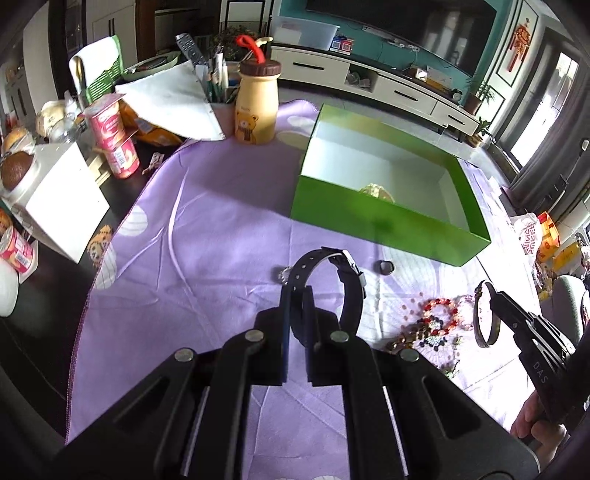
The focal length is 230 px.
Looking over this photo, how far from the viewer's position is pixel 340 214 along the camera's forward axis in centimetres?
25.4

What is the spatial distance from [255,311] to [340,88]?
1.855m

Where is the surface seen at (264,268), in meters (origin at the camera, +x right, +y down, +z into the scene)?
(-0.032, 0.037, 0.238)

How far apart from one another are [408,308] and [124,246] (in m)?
0.351

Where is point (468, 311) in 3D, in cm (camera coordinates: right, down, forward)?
(25.1, 11.2, 24.3)

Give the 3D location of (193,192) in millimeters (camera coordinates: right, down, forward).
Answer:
(-135, -55, 278)

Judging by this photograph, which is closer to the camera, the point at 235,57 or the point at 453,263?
the point at 453,263

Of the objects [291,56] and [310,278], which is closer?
[310,278]

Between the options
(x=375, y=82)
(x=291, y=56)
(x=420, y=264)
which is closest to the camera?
(x=420, y=264)

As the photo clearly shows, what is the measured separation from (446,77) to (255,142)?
2.319 metres

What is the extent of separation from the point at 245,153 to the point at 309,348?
32.7 cm

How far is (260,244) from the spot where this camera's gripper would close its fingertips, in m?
0.131

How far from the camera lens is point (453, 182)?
341 millimetres

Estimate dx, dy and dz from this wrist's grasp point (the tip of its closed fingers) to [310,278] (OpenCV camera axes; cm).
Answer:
(1.7, 1.3, 11.0)

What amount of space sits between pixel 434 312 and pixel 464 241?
0.327 ft

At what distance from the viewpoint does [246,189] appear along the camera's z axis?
0.295 meters

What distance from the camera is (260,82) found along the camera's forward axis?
27.3cm

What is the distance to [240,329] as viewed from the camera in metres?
0.197

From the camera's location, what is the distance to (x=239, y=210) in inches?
10.77

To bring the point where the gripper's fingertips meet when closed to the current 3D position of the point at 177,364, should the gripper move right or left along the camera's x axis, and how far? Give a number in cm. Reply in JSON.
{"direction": "left", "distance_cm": 3.6}

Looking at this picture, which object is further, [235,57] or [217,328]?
[235,57]

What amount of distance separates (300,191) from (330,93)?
5.927 ft

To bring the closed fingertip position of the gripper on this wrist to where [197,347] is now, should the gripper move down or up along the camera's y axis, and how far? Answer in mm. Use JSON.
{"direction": "down", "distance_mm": 71}

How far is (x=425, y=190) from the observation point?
14.47 inches

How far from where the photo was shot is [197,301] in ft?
0.671

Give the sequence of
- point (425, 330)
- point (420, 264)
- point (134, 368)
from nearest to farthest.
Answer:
point (134, 368) → point (425, 330) → point (420, 264)

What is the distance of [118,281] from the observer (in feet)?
0.635
